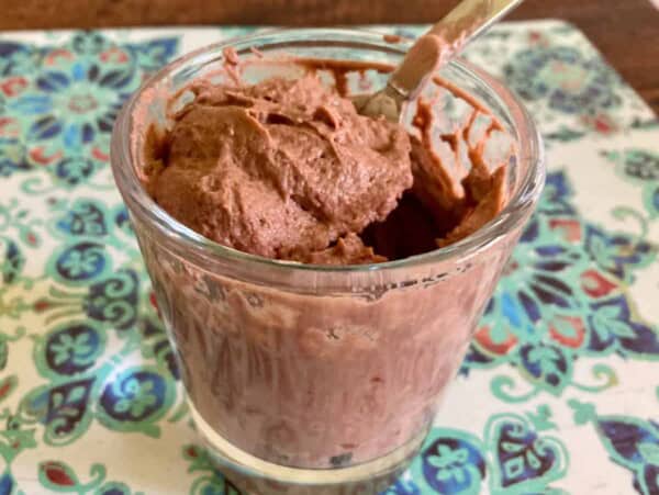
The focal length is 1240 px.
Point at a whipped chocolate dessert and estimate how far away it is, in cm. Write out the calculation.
Position in the image: (321, 215)
Endpoints: (317, 465), (327, 64)
Size in pixels = √((327 − 317)² + (465 − 64)²) = 401 px
Real size ≈ 7.8 cm
Distance from the camera = focal length × real size / size in pixels = 1240 × 7.8 / 401 = 24.1 cm
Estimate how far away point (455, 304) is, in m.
0.233
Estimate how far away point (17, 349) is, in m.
0.294
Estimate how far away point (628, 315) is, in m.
0.313
